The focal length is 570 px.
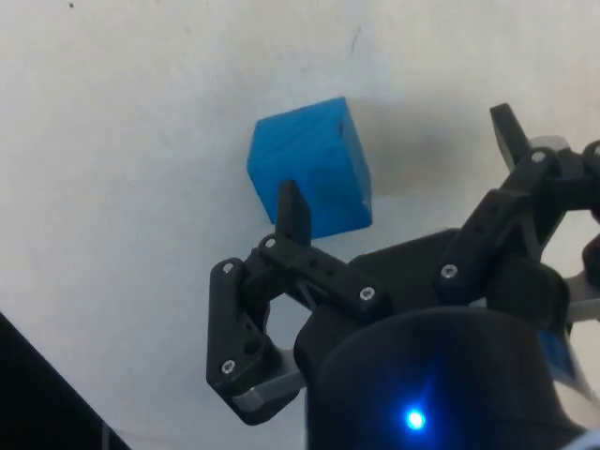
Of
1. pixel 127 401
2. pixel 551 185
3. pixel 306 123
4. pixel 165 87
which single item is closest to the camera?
pixel 551 185

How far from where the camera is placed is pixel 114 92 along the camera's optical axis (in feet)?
0.981

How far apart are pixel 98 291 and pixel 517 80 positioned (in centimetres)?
29.2

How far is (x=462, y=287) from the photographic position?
13.3cm

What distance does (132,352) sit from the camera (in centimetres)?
43.2

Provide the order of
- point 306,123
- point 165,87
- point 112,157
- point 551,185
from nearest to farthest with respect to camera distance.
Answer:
point 551,185, point 306,123, point 165,87, point 112,157

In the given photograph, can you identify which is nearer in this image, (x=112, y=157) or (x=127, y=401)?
(x=112, y=157)

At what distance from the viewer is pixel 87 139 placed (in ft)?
1.044

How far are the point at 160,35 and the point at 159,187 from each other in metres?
0.091

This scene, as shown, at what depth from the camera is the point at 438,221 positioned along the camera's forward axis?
1.100 ft

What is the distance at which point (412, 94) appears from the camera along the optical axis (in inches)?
11.30

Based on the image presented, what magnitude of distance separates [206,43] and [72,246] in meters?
0.168

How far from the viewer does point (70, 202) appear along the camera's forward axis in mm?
347

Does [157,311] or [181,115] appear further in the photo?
[157,311]

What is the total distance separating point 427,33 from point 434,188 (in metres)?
0.088

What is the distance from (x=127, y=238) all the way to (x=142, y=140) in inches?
2.94

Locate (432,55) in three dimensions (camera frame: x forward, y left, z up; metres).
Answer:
(0.274, -0.062, 0.086)

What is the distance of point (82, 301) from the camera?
40.0cm

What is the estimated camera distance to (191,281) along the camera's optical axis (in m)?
0.381

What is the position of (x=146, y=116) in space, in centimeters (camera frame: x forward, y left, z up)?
(30.7, 8.3, 6.3)

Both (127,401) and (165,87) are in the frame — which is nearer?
(165,87)

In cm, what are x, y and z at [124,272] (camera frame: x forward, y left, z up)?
(38.0, 11.8, -2.5)

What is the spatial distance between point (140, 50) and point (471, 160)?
0.591 ft
